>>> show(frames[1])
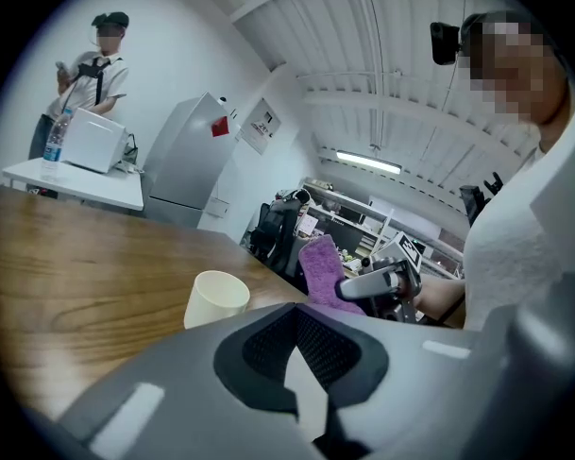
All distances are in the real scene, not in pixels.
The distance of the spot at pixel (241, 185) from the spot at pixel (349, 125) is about 2.21 metres.
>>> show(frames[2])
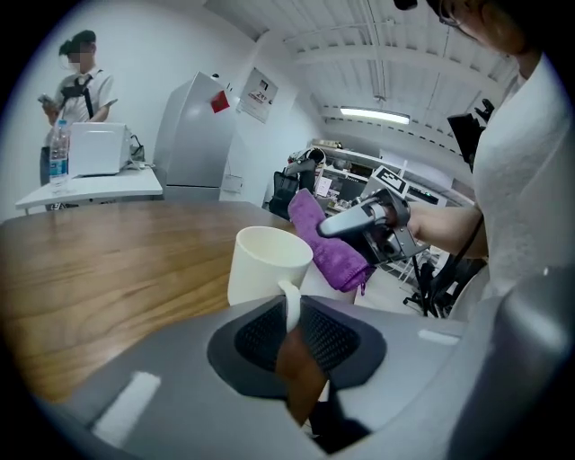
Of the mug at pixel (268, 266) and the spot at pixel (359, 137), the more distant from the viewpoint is the spot at pixel (359, 137).
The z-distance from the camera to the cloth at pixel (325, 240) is 0.17 metres.
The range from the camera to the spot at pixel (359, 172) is 2.94 metres.
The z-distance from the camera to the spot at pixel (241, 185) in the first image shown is 1.93 metres.
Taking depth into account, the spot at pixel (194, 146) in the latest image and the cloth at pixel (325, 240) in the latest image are 1.21 metres apart.
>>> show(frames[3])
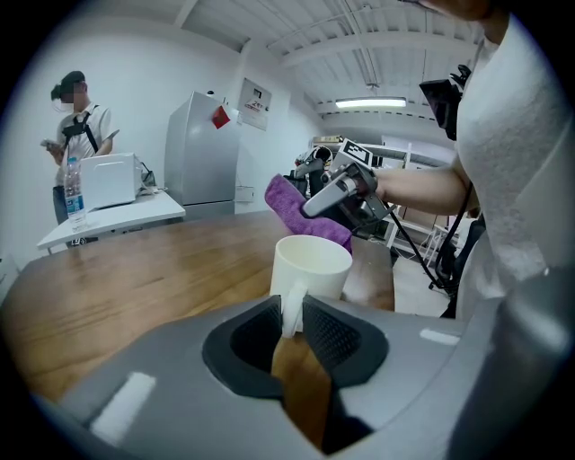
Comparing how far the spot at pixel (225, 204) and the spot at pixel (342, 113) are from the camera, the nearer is the spot at pixel (225, 204).
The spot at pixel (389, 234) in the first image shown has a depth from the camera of 3.02 metres.
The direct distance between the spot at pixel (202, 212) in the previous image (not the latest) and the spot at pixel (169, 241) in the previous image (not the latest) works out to 0.20 metres.
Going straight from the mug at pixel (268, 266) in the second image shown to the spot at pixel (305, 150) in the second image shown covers 1.28 metres.
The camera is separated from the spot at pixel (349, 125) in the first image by 2.14 metres.
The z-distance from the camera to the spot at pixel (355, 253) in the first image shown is 2.21 metres.
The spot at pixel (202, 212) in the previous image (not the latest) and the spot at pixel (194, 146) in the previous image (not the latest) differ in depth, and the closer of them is the spot at pixel (202, 212) in the previous image (not the latest).
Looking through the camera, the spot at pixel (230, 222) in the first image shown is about 2.07 metres away.
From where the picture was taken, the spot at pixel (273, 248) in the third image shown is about 0.34 metres away.
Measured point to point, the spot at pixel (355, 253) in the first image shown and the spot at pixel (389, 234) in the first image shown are 1.61 metres apart.
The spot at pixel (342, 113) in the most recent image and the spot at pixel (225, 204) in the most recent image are 3.66 metres apart.
